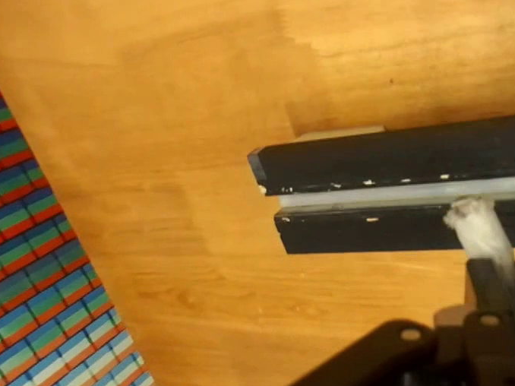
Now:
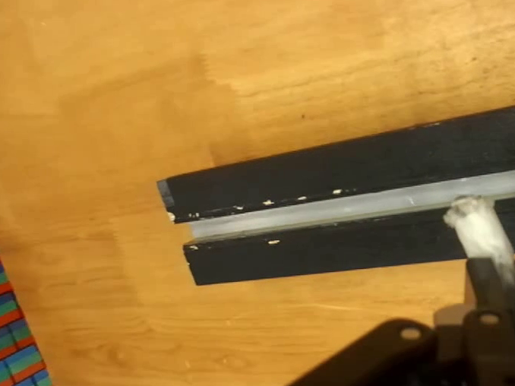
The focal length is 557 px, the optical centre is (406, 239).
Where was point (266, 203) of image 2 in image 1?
[367, 183]
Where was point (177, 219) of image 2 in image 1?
[268, 192]
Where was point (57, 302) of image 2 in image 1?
[123, 248]
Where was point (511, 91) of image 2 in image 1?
out of view
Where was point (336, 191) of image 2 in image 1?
[444, 175]
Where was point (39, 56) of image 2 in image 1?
[92, 2]
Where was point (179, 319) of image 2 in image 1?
[251, 269]
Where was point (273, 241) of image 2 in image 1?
[371, 218]
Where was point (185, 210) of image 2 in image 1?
[278, 184]
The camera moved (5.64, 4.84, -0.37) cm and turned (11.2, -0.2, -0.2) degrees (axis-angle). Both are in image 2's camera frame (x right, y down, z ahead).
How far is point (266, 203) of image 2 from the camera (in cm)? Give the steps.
Same point in image 1: (367, 183)
Lens distortion: small
With the camera's turn undone = (367, 183) rotated by (-11.2, 0.2, 0.2) degrees = (369, 292)
Shift in x = 369 − 266 = 103 px
Pixels from centre = 369 − 406 = -37 px
Depth = (focal length × move right − pixels from centre × move ahead) ÷ shift = (557 × 5.64 − (-37) × (-0.37)) ÷ 103 = (3141.48 − 13.69) ÷ 103 = 3127.79 ÷ 103 = 30.4 cm
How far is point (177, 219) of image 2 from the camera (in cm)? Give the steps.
Same point in image 1: (268, 192)
Lens distortion: small
With the camera's turn undone = (268, 192) rotated by (-11.2, 0.2, 0.2) degrees = (270, 301)
Shift in x = 270 − 177 = 93 px
Pixels from centre = 270 − 406 = -136 px
Depth = (focal length × move right − pixels from centre × move ahead) ÷ shift = (557 × 5.64 − (-136) × (-0.37)) ÷ 93 = (3141.48 − 50.32) ÷ 93 = 3091.16 ÷ 93 = 33.2 cm
